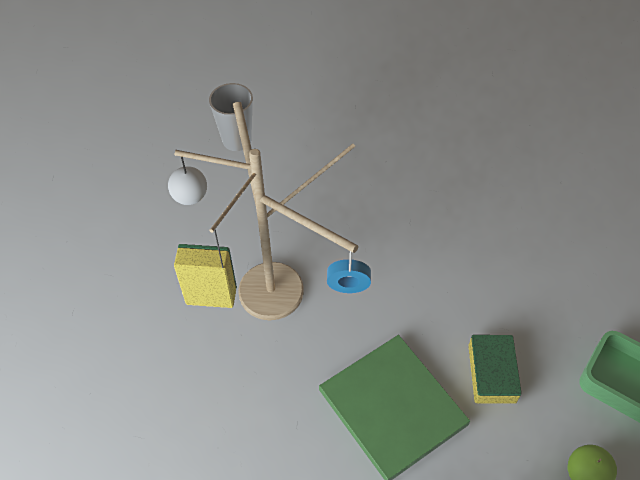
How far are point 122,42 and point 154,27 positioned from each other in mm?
84

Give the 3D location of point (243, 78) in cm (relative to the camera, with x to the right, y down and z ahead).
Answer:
(-16.8, -35.4, 166.6)

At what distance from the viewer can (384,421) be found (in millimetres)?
1202

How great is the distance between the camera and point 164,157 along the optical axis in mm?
1540

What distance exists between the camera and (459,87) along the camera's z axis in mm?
1645

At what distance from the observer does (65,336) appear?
1.314m

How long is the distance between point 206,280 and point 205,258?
0.038 m

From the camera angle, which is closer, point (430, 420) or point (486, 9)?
point (430, 420)

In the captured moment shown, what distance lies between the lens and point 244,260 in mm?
1399

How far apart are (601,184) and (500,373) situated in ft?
1.621

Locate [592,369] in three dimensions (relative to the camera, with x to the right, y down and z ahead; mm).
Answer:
(455, 216, 1269)

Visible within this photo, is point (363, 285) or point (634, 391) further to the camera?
point (634, 391)

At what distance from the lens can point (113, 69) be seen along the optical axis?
1684 mm

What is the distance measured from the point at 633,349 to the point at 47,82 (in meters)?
1.300

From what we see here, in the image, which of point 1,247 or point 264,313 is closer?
point 264,313

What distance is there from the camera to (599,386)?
1212 millimetres

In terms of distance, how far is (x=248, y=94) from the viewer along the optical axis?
1229mm
